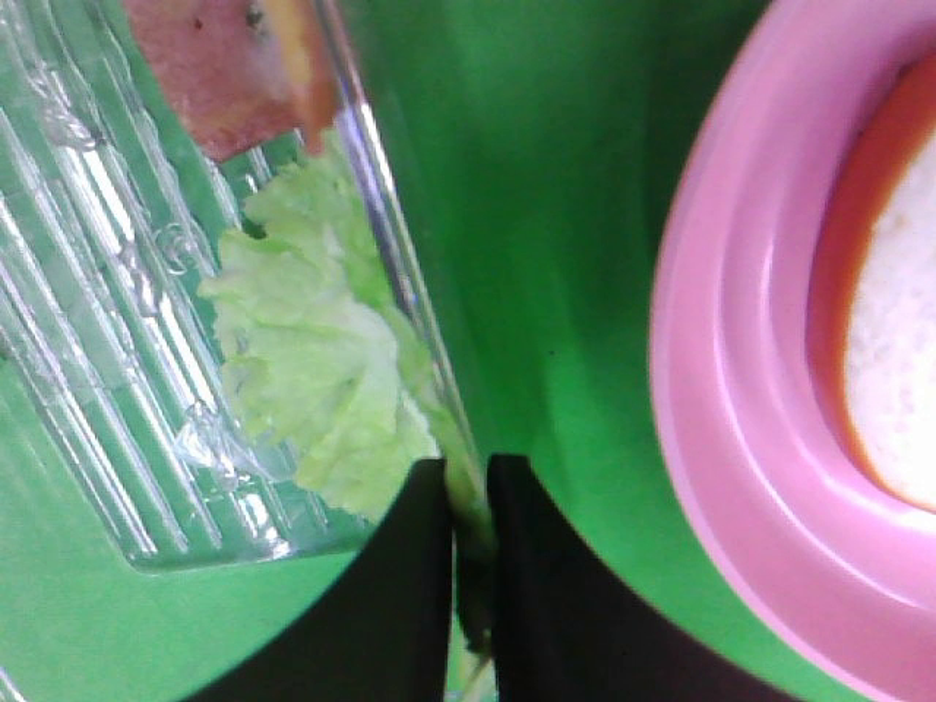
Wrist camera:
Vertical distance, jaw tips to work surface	2in
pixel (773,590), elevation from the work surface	1in
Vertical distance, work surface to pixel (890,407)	1in
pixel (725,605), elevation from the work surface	0in
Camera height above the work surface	6in
